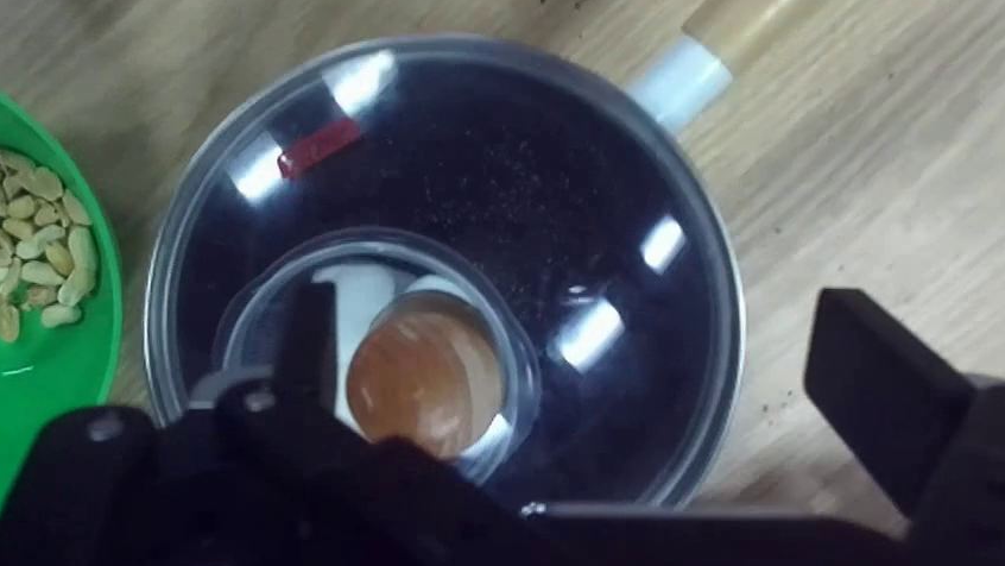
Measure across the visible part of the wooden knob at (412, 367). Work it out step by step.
Actual size: about 3.2 cm
Opposite edges: (355, 353), (500, 390)
Size in pixels = sqrt((500 - 355)^2 + (390 - 353)^2) = 150 px
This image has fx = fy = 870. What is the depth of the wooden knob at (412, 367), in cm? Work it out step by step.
Depth = focal length * actual size / size in pixels = 870 * 3.2 / 150 = 18.6 cm
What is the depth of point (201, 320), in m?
0.25
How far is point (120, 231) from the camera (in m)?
0.33
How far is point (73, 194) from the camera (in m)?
0.32
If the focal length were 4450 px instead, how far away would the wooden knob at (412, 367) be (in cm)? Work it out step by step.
Depth = focal length * actual size / size in pixels = 4450 * 3.2 / 150 = 94.9 cm
